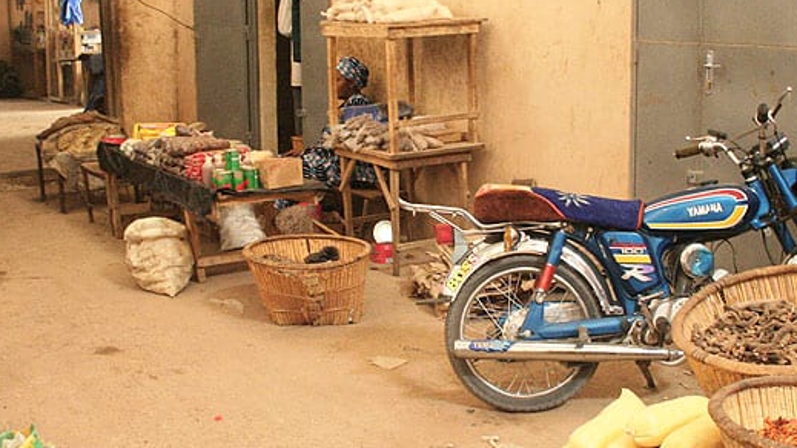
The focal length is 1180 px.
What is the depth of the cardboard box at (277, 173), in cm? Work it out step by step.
Edge pixels: (259, 173), (302, 173)
Physical size ≈ 27.5 cm
Apparent size = 302 - 259 = 43 px
Distance = focal length * physical size / apparent size = 1180 * 27.5 / 43 = 754.7 cm
